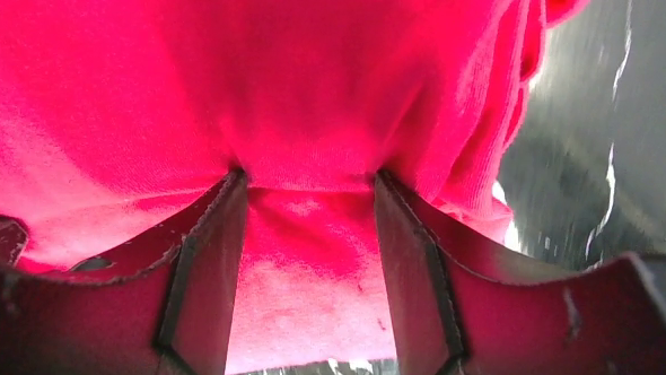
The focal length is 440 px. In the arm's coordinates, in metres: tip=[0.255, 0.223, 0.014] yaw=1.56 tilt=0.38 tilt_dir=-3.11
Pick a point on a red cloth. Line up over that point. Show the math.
Red cloth: at (314, 18)
Where the gripper would land: (309, 182)
Offset right in the image ≈ 0.002 m
Offset up in the image ≈ 0.058 m
Image right, in the arm's axes = (cos(yaw), sin(yaw)) = (cos(1.56), sin(1.56)) = (0.011, 1.000)
Image up, in the arm's axes = (-sin(yaw), cos(yaw)) = (-1.000, 0.011)
Move = offset right × image right + offset up × image up = 0.002 × (0.011, 1.000) + 0.058 × (-1.000, 0.011) = (-0.058, 0.003) m
New position = tip + move = (0.255, 0.223) + (-0.058, 0.003) = (0.197, 0.226) m
Length of the move = √((-0.058)² + 0.003²) = 0.058 m
Lined up before moving (within 0.02 m)? 0.058 ≥ 0.02, so no
